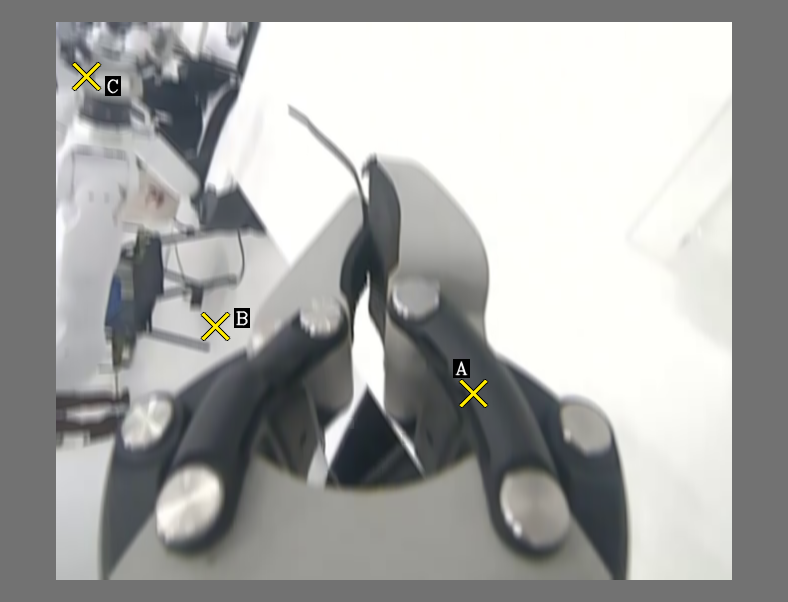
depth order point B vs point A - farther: point B
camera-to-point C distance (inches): 22.5
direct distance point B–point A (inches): 115.9
